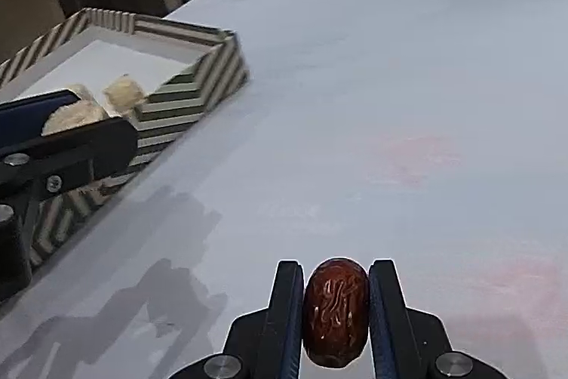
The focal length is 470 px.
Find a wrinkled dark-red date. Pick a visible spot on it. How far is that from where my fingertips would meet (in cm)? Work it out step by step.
Where the fingertips would meet: pixel (328, 288), depth: about 12.9 cm
Wrinkled dark-red date: pixel (336, 312), depth: about 10.8 cm
Forward = object depth - fingertip depth = 10.8 - 12.9 = -2.1 cm
Right of the fingertips: about 0.2 cm
Down from the fingertips: about 0.0 cm
Distance = sqrt(forward^2 + right^2 + down^2) = sqrt((-2.1)^2 + 0.2^2 + 0.0^2) = 2.1 cm
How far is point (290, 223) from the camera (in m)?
0.214
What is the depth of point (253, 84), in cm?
30.5
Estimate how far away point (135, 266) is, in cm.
20.8
